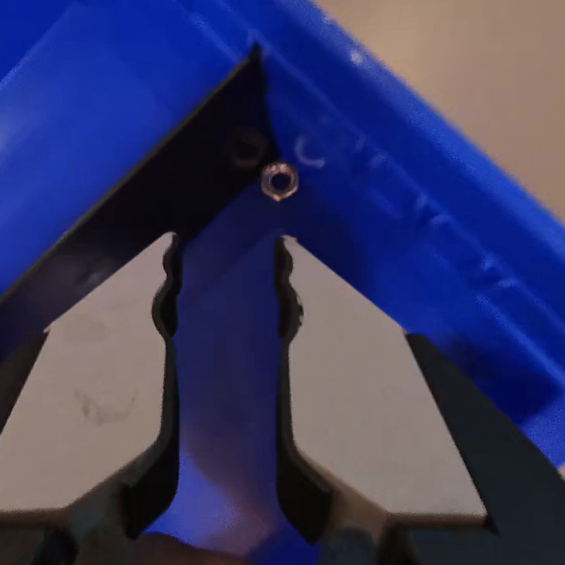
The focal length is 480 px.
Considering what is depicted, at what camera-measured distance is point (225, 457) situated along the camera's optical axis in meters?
0.210

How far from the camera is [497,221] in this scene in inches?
4.55

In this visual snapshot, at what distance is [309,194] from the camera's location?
0.698 ft

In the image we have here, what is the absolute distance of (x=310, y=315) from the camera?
10.0 cm

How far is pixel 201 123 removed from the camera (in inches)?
5.91

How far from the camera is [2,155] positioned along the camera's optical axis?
0.233 meters

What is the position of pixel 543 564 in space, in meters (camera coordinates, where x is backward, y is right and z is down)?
(-0.062, 0.031, 0.034)

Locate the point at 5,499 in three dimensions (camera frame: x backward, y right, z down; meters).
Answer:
(-0.060, -0.038, 0.029)

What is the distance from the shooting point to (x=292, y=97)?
15.4cm

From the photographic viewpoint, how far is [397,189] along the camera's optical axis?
0.142m

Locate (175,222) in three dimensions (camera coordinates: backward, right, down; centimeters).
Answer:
(-19.2, -4.6, -2.5)

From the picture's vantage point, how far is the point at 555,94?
0.208m
